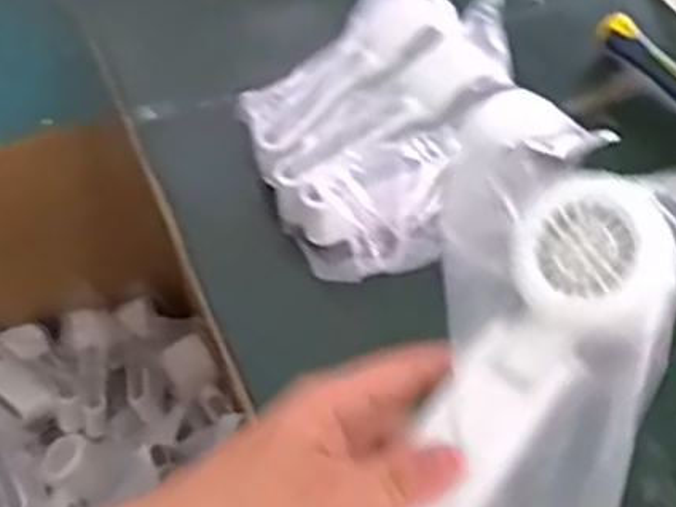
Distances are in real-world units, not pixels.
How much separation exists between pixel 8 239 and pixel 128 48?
0.744 ft

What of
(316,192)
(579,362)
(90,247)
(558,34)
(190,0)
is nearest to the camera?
(579,362)

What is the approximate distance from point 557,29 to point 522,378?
1.429 ft

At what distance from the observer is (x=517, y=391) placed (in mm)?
371

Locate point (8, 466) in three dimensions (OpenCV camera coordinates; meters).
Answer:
(-0.329, 0.212, 0.916)

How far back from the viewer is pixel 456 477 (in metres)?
0.365

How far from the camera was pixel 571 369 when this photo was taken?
36.1 centimetres

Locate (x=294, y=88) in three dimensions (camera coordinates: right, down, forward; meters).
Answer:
(-0.029, -0.106, 0.631)

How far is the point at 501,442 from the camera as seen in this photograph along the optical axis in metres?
0.370

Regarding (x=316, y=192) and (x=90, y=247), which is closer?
(x=316, y=192)

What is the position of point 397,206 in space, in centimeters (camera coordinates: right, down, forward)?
(3.5, -2.7, 56.6)

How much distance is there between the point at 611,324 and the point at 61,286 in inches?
30.27

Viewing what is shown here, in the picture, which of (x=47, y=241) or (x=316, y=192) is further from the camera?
(x=47, y=241)

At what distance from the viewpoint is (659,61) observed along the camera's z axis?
2.223 ft

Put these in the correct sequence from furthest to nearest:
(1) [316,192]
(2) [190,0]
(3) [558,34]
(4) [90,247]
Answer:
(4) [90,247] → (2) [190,0] → (3) [558,34] → (1) [316,192]

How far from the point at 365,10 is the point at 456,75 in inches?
3.00

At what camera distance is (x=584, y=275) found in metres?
0.358

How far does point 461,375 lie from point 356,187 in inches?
8.27

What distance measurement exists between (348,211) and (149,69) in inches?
15.71

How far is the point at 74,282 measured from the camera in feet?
3.320

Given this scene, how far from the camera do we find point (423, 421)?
15.13 inches

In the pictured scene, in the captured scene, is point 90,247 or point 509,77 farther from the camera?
point 90,247

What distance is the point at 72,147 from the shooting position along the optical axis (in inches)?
34.91
